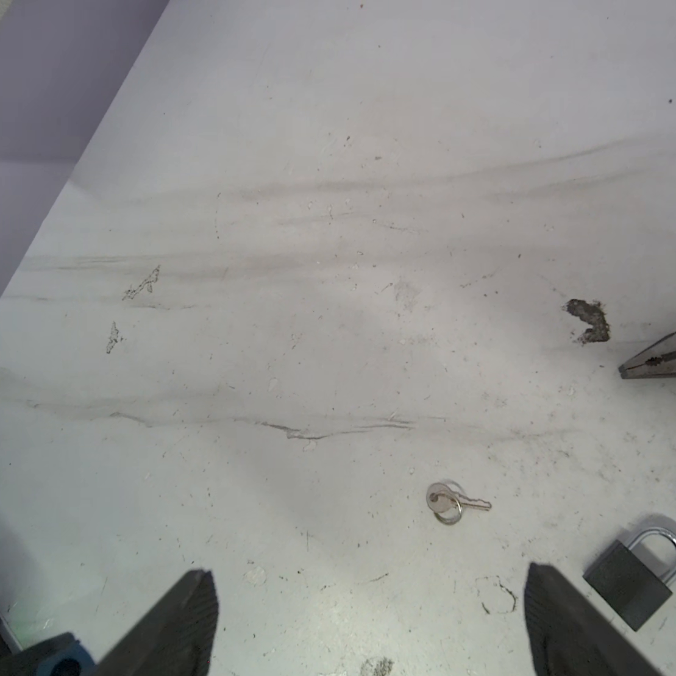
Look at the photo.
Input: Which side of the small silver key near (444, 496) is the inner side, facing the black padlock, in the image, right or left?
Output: right
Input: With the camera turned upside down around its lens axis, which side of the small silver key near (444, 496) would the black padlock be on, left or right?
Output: left
